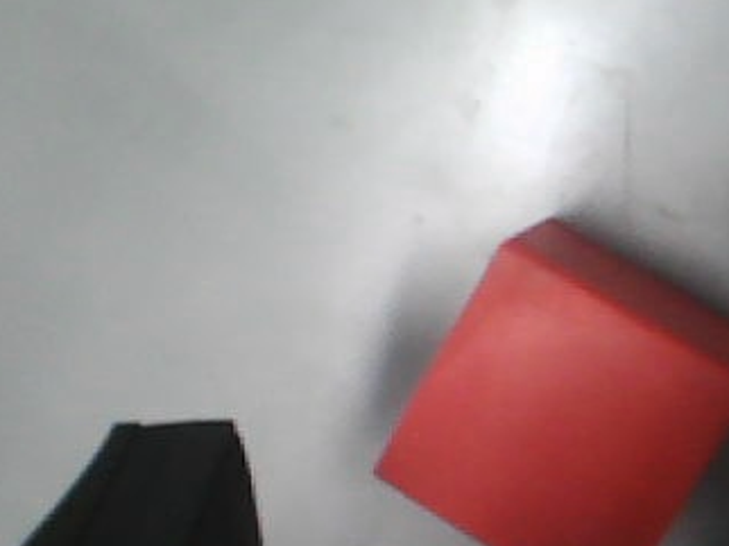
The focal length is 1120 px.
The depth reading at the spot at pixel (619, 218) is 16.6cm.
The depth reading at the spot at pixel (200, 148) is 19.2cm.
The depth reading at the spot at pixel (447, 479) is 13.9cm.
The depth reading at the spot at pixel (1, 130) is 20.7cm.
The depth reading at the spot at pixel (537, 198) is 16.8cm.
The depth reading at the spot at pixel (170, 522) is 10.0cm.
